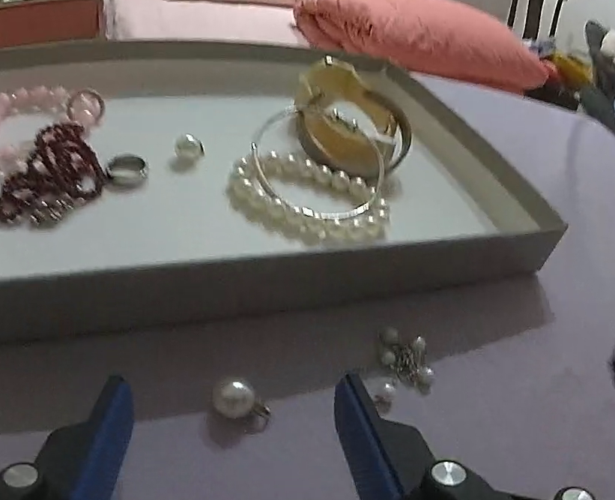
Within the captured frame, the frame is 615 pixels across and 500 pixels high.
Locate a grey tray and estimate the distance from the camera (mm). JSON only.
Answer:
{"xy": [162, 302], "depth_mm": 145}

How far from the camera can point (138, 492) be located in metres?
0.11

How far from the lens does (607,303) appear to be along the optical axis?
0.25m

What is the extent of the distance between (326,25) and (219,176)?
129.9 cm

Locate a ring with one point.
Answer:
[128,171]

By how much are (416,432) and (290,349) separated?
7.9 cm

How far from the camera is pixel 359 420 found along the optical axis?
0.10 m

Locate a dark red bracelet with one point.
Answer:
(47, 174)

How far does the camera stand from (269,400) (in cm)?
14.9

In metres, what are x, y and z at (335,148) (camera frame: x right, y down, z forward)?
(0.017, -0.058, 0.259)

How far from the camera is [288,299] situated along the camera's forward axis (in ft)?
0.56

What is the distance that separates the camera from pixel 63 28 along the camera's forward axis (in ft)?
4.85

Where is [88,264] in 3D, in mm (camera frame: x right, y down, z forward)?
(-87, 5, 169)

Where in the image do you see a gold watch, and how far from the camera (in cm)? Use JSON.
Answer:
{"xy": [343, 124], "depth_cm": 25.5}

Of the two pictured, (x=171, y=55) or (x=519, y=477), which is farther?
(x=171, y=55)

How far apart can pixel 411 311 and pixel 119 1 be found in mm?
1676

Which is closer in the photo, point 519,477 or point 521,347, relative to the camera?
point 519,477

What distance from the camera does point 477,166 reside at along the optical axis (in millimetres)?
281

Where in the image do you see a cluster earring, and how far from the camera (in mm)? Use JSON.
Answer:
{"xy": [402, 358], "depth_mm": 174}

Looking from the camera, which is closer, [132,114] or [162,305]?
[162,305]

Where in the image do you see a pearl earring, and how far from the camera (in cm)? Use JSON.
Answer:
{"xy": [234, 397], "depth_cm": 13.7}

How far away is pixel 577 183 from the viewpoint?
1.216 feet
